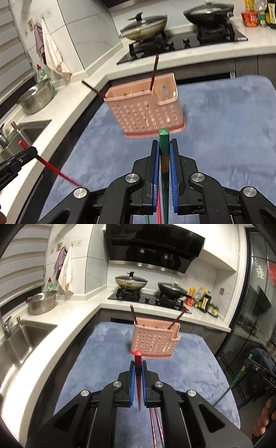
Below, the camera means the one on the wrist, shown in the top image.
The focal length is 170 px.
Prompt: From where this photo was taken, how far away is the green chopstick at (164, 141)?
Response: The picture puts the green chopstick at (164, 141) at a depth of 11.0 cm.

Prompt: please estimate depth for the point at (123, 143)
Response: The z-distance from the camera to the point at (123, 143) is 49.6 cm.

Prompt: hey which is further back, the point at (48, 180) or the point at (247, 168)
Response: Comparing how far the point at (48, 180) and the point at (247, 168) are from the camera, the farther is the point at (48, 180).

